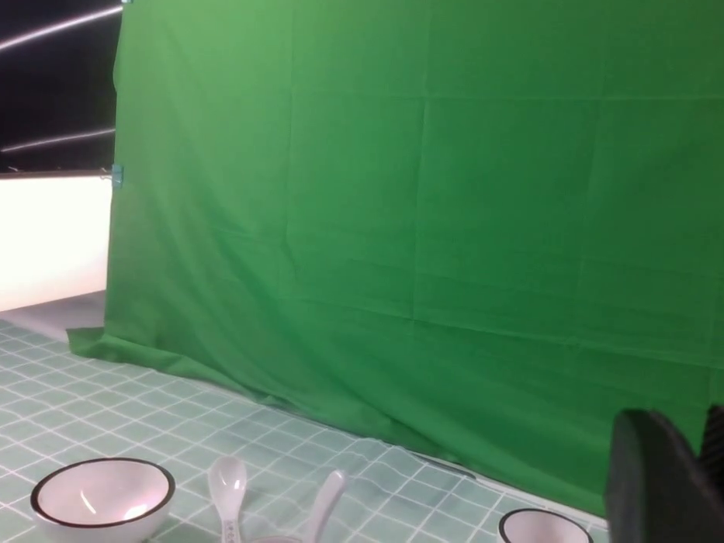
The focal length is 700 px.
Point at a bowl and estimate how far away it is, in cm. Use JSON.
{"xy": [99, 501], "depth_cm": 63.2}
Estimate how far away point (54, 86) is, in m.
1.17
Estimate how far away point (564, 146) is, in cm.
74.0
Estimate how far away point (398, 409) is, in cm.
85.3
